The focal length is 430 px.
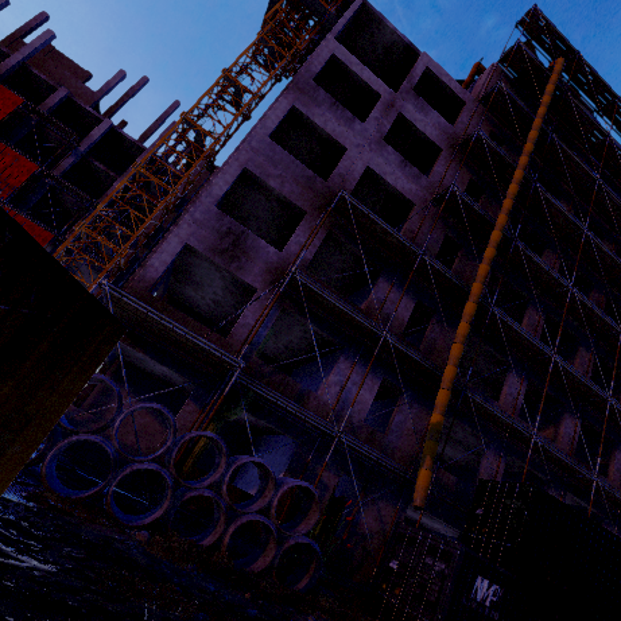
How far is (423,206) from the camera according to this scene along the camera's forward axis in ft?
66.1

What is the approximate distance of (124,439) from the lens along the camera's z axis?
13331 mm

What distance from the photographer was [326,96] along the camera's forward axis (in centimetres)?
1967

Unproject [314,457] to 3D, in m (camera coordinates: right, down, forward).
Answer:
(0.19, 5.23, 15.18)

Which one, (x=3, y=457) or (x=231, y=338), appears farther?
(x=231, y=338)

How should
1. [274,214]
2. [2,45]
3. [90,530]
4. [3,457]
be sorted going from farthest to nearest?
[2,45]
[274,214]
[90,530]
[3,457]

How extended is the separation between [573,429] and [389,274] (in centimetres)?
1238

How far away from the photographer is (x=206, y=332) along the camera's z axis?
1502 cm

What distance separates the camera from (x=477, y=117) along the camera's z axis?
23306 millimetres

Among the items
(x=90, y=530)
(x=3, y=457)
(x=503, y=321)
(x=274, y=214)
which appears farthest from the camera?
(x=274, y=214)

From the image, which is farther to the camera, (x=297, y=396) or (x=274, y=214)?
(x=274, y=214)

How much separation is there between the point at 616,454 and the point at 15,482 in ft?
82.6

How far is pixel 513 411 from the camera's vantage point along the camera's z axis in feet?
61.3

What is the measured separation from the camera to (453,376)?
14958 millimetres

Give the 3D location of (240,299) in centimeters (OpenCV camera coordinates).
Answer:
(-293, -44, 1906)

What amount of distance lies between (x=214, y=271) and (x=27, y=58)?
3626cm

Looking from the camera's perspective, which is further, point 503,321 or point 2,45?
point 2,45

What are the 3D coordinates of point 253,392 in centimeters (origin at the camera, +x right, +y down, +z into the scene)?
(-183, 275, 1452)

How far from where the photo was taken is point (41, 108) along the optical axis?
1550 inches

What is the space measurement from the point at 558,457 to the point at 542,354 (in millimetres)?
4596

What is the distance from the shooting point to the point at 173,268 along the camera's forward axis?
19656 mm

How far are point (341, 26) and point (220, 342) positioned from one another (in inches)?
658

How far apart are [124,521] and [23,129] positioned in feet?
132
